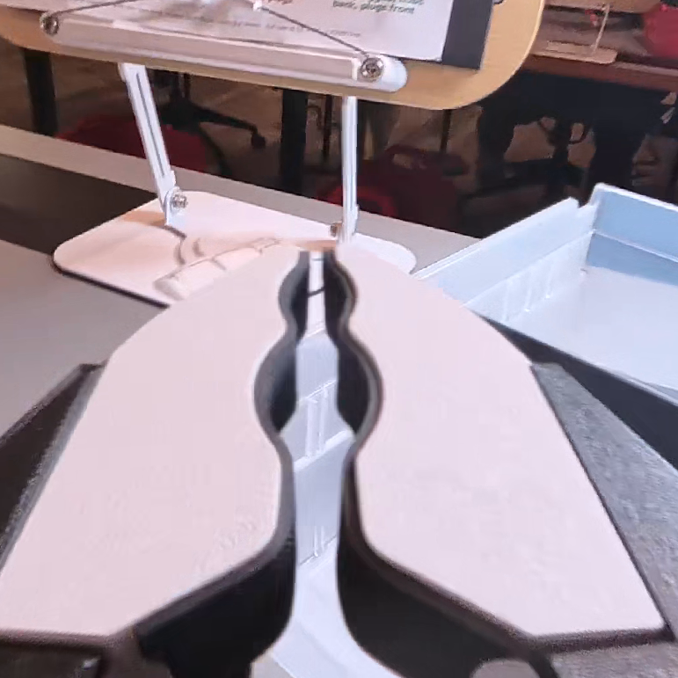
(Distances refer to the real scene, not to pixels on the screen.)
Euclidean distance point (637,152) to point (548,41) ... 0.558 meters
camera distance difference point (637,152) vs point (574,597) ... 1.893 meters
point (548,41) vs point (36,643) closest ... point (36,643)
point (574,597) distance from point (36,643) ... 0.050 meters
